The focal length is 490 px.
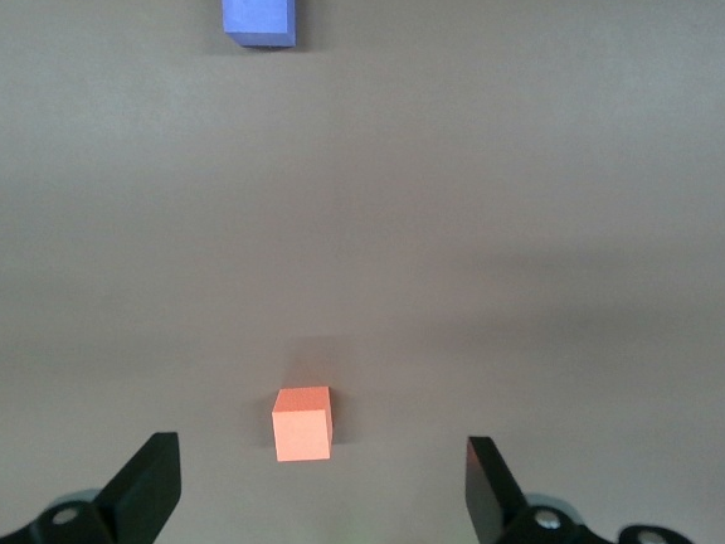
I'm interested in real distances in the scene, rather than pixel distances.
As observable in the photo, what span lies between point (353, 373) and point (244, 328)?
5.55 inches

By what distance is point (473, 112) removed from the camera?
524mm

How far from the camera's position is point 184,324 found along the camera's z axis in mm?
576

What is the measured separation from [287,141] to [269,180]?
0.154 feet

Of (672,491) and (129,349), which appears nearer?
(129,349)

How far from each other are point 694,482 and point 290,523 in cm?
53.3

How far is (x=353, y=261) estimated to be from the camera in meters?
0.561

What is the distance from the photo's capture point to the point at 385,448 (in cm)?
61.9

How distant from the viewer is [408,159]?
53.5 cm

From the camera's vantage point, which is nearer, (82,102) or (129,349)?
(82,102)

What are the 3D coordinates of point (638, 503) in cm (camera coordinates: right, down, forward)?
(36.6, 30.6, 64.4)

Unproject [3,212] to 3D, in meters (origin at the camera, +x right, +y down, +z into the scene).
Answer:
(-0.406, -0.067, 0.541)

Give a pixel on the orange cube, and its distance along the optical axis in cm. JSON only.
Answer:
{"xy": [303, 423], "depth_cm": 54.7}

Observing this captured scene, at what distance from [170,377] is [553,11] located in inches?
23.44

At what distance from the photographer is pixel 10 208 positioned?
541 mm

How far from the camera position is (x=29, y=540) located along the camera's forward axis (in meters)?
0.098

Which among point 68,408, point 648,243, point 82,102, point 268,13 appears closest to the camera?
point 268,13

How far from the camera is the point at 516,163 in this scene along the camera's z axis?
1.764 ft

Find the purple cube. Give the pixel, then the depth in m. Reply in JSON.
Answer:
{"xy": [257, 3], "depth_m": 0.437}
